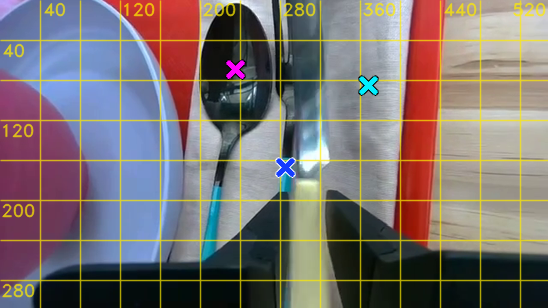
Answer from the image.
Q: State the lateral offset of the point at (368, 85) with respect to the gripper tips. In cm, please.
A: 3.0 cm right
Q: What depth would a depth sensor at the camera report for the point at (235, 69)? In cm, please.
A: 14.5 cm
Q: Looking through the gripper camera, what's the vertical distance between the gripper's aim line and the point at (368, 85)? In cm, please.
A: 4.1 cm up
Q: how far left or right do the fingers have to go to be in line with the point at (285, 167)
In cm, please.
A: 0.7 cm left
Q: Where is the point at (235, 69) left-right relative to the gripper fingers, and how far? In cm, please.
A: 3.3 cm left
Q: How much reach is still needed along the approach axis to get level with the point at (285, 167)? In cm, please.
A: 3.4 cm
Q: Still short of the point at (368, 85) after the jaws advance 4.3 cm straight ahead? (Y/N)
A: N
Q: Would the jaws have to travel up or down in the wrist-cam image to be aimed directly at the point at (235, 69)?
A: up
